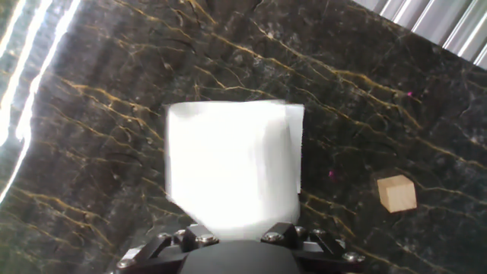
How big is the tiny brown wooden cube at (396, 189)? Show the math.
Actual size ≈ 3.6 cm
Edges: (394, 177), (400, 210)
Apparent size = √((400 - 394)² + (210 - 177)²) = 34 px
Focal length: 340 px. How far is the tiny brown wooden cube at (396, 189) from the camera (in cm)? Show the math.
Distance from the camera = focal length · actual size / apparent size = 340 · 3.6 / 34 = 36.0 cm
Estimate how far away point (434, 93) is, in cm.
37.1
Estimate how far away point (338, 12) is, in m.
0.362
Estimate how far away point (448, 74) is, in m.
0.367
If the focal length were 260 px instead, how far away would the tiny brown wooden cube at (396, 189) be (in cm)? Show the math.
Distance from the camera = focal length · actual size / apparent size = 260 · 3.6 / 34 = 27.5 cm
